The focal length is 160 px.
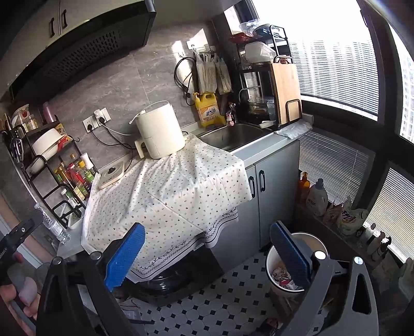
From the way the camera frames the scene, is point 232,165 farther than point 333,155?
No

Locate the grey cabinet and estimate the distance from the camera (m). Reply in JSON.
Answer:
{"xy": [273, 185], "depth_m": 0.778}

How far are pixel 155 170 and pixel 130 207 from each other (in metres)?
0.239

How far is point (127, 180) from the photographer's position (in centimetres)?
73.3

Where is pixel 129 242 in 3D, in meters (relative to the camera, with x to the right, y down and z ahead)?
(-0.049, 0.041, 0.085)

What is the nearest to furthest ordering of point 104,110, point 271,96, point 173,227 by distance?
point 173,227, point 104,110, point 271,96

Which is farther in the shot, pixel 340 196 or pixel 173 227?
pixel 340 196

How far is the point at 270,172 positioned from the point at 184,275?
750 mm

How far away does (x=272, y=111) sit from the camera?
71.4 cm

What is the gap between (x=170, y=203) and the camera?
52.5 cm

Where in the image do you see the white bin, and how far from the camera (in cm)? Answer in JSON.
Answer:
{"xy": [271, 258], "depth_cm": 51.4}

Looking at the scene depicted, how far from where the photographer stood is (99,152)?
84.5cm

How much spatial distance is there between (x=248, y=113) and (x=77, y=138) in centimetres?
107.5

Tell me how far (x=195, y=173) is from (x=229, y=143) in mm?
508

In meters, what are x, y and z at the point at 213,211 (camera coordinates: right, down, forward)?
(0.025, 0.133, 0.601)

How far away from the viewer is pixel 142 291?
2.397 feet

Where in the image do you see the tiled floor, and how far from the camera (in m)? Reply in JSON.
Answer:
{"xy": [219, 305], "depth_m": 0.877}

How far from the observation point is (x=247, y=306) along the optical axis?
816 mm

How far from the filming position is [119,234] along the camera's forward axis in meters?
0.483

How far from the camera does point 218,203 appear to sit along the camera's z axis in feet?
1.965
